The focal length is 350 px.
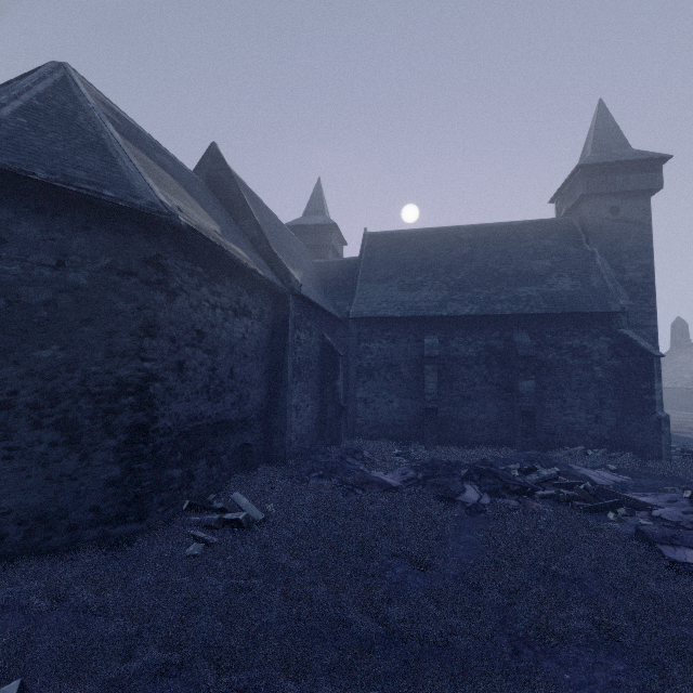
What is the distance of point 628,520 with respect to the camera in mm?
8898

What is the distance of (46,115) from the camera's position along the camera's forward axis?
7.53 meters

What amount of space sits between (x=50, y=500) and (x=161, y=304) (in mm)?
4243

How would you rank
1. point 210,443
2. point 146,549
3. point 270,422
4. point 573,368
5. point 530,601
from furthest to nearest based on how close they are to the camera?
point 573,368, point 270,422, point 210,443, point 146,549, point 530,601

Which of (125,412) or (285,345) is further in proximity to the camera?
(285,345)

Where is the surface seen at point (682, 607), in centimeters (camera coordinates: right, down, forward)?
(528, 411, 544)

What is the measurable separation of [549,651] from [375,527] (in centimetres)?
376

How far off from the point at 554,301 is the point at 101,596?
63.2ft

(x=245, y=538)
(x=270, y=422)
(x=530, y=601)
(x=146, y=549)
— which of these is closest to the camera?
(x=530, y=601)

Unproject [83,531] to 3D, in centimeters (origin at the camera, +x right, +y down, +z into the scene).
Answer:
(-505, 355, 666)

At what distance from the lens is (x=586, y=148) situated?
2069cm

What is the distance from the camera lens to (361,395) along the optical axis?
18828mm

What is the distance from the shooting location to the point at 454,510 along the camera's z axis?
898 cm

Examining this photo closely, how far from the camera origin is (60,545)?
21.2 feet

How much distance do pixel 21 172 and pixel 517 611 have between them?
35.6 ft

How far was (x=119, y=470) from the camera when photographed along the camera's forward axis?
7055 millimetres

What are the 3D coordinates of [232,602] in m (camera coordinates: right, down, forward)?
(-1.72, 3.85, 5.21)

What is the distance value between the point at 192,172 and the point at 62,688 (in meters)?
15.2

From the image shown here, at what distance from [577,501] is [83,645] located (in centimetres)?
1113

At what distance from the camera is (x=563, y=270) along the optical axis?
18.4 metres

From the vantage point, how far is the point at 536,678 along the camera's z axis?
4039mm

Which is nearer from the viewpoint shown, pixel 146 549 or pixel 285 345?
pixel 146 549

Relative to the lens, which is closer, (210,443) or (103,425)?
(103,425)
